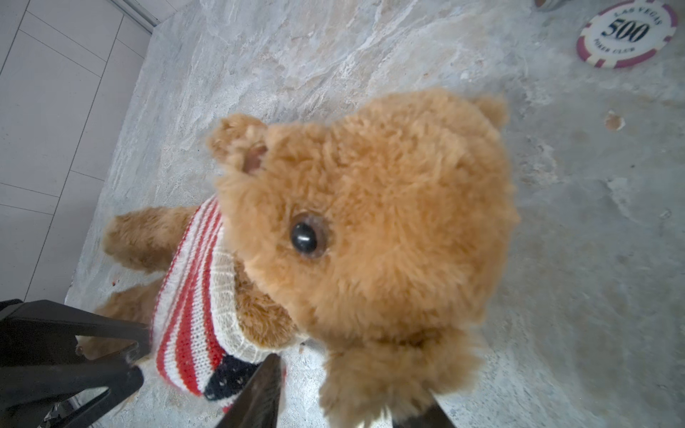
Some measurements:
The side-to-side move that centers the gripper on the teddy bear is 0.6cm to the right.
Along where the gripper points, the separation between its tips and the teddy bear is 0.8cm.
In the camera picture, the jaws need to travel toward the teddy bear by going up.
